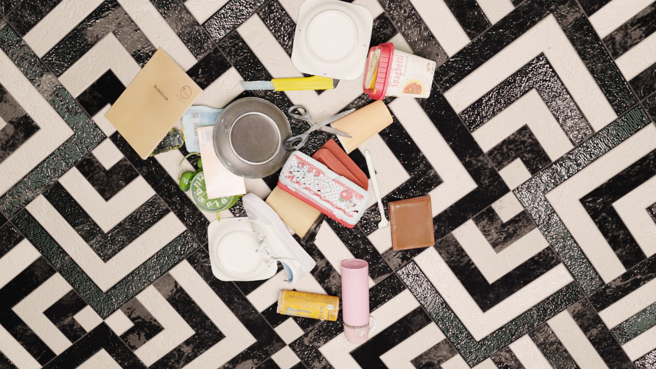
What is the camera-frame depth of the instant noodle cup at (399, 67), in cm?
99.1
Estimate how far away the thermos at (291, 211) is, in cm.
107.5
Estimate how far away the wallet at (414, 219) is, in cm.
110.1
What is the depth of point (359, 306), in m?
1.099
